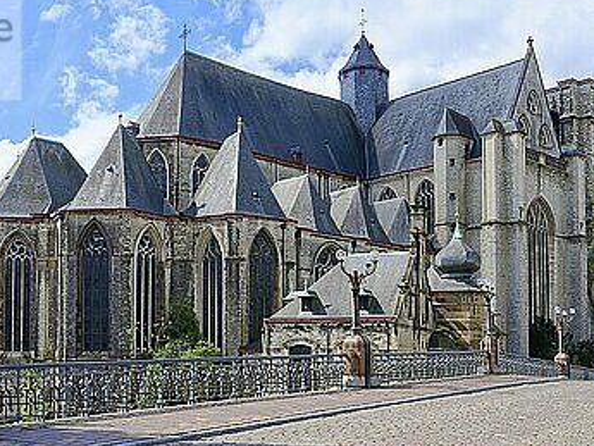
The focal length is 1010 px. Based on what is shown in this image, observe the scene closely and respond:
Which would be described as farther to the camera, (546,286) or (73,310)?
(546,286)

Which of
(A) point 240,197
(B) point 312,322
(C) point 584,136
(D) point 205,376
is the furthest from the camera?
(C) point 584,136

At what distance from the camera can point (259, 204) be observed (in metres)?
43.3

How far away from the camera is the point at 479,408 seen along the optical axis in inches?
722

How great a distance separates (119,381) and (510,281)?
39.1 metres

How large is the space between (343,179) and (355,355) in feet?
116

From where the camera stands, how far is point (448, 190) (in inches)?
2151

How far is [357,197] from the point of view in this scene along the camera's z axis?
170 feet

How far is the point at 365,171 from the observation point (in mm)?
60710

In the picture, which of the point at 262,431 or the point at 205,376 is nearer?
the point at 262,431

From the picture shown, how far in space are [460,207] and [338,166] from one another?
26.2ft

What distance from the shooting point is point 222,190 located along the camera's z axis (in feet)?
144

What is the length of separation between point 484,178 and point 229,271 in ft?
58.8

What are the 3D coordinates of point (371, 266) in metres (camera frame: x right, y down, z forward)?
(2.60, 1.51, 35.38)

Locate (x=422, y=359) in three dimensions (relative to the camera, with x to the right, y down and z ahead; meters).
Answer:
(3.46, 3.75, 27.75)

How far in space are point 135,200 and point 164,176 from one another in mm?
5805

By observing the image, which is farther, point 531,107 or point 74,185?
point 531,107

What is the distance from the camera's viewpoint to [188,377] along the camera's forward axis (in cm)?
1897

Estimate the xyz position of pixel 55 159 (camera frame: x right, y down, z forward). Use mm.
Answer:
(-11261, -2977, 46835)

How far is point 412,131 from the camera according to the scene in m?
60.3

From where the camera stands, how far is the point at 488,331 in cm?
3478

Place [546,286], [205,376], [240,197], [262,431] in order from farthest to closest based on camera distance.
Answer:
[546,286] > [240,197] > [205,376] > [262,431]

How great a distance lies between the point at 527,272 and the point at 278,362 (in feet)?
115
